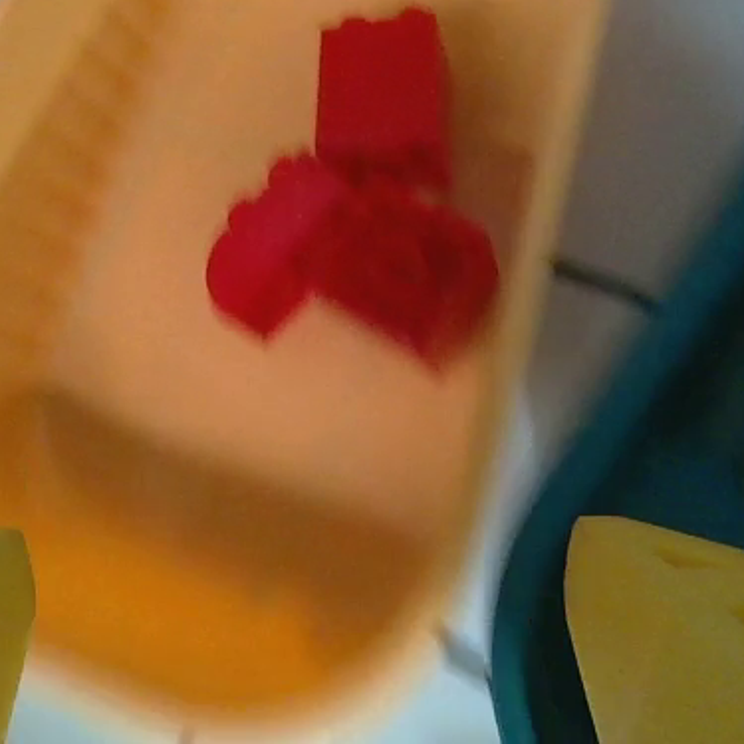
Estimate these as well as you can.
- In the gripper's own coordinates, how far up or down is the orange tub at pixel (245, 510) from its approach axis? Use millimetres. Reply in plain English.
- Move the gripper 83 millimetres down.
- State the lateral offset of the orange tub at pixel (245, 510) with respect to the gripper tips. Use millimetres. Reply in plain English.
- About 11 millimetres to the left.
